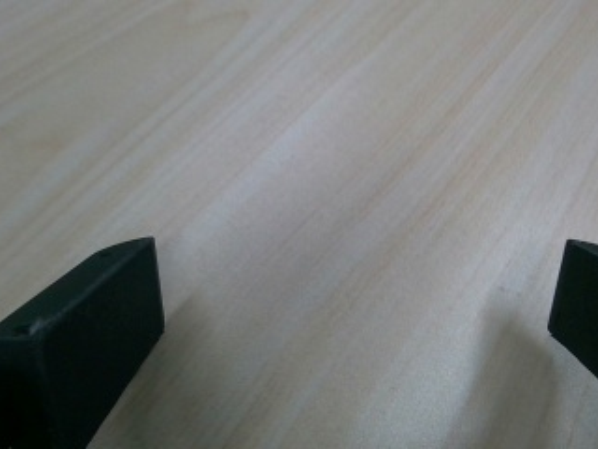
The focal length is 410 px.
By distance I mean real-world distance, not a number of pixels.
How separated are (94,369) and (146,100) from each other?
98 mm

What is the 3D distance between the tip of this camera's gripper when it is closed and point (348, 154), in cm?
3.3

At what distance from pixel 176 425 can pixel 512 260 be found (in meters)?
0.096

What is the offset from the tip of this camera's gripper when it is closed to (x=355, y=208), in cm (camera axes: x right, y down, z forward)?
(0.1, -1.2, 0.5)

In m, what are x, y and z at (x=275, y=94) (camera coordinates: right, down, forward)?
(-0.008, -0.044, 0.139)

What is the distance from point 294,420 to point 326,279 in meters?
0.035

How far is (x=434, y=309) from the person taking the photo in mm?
104

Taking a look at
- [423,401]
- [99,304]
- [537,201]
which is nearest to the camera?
[99,304]

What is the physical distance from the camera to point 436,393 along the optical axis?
0.095m

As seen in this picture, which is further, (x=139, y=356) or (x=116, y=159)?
(x=116, y=159)

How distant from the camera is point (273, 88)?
0.459 feet

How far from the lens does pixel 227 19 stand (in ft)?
0.513

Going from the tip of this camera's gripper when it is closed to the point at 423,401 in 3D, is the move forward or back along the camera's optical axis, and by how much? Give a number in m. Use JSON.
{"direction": "back", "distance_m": 0.018}

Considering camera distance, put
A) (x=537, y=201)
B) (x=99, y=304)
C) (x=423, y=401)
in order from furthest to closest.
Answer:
1. (x=537, y=201)
2. (x=423, y=401)
3. (x=99, y=304)

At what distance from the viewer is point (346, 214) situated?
11.7 centimetres

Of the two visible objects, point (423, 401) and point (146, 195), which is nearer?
point (423, 401)

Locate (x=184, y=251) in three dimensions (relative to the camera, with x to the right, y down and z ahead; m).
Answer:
(-0.031, 0.007, 0.113)

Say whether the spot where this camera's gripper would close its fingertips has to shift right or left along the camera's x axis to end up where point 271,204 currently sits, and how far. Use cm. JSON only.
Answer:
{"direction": "left", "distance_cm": 2.3}

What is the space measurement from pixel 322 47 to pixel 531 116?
0.255 feet

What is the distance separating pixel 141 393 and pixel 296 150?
79 millimetres

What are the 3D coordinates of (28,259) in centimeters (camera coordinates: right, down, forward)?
(-7.3, 0.9, 11.3)

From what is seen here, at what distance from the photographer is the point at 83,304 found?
0.211 ft

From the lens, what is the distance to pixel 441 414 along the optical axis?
0.093 metres

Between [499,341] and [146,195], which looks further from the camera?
[146,195]

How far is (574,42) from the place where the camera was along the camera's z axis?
0.150 m

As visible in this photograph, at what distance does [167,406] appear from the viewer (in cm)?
9.5

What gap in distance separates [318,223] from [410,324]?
3.7 centimetres
